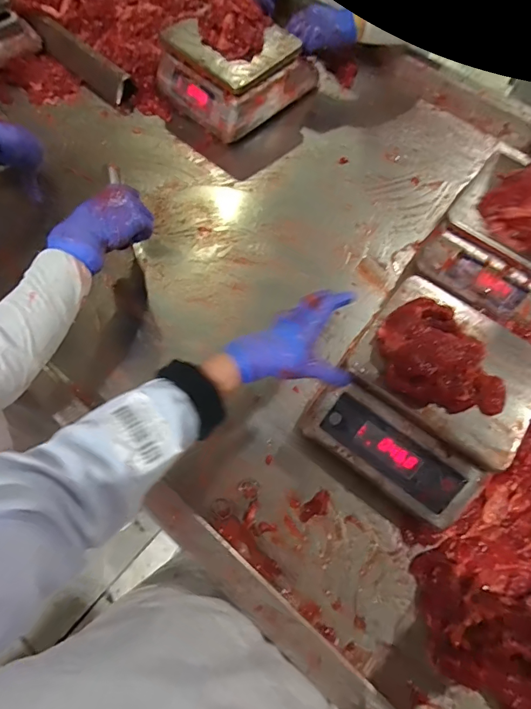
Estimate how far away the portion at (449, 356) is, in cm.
52.3
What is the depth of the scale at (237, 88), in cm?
86.1
